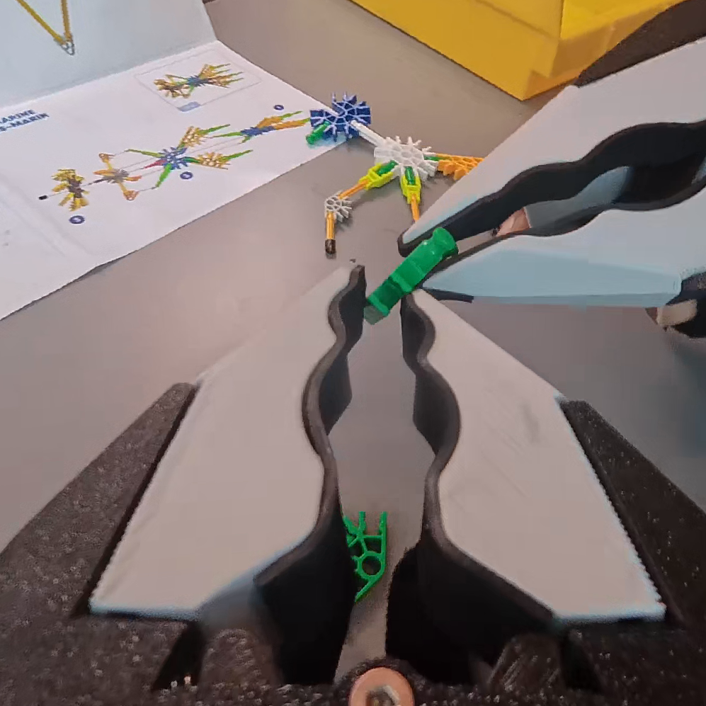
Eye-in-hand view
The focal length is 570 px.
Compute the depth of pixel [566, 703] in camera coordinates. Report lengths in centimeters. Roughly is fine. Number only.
5
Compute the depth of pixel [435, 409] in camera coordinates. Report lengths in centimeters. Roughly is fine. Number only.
10
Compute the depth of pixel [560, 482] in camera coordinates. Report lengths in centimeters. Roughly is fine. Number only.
8
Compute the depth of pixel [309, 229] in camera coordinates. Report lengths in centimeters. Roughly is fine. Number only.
30
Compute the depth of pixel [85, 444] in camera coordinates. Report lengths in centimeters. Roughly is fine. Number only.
22
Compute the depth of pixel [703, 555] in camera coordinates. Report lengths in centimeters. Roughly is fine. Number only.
7
